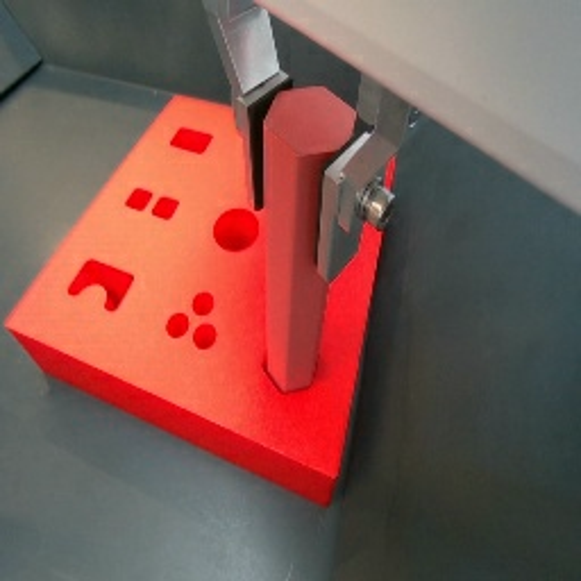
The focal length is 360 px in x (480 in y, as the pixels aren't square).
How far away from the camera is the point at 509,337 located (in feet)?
0.653

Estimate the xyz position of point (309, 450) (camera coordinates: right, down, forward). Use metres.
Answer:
(0.015, 0.068, 0.200)

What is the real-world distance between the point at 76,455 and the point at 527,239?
32.0cm

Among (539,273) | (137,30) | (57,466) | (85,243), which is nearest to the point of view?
(539,273)

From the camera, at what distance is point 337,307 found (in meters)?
0.245

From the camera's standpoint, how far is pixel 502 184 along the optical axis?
10.13 inches

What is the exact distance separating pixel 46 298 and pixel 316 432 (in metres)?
0.199

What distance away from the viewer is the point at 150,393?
0.216 metres

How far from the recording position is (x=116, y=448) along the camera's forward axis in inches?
9.81

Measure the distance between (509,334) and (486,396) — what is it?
0.030m

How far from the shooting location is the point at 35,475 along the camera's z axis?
0.788 feet

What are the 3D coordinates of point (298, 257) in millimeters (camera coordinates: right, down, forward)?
(6, -11, 157)

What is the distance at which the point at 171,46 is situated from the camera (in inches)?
16.80

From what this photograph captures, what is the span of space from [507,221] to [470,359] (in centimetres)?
8.2

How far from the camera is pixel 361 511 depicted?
0.731ft

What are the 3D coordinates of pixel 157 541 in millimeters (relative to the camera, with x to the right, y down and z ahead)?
(-80, 119, 222)

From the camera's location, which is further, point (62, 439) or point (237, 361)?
point (62, 439)

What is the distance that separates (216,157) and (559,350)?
0.270 metres

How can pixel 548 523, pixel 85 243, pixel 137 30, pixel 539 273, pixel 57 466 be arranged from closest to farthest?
pixel 548 523 < pixel 539 273 < pixel 57 466 < pixel 85 243 < pixel 137 30

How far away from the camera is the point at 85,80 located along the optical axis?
0.473 metres

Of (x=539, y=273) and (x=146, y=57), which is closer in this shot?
(x=539, y=273)

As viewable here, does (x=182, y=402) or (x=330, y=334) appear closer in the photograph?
(x=182, y=402)

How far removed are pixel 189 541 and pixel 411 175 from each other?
312mm
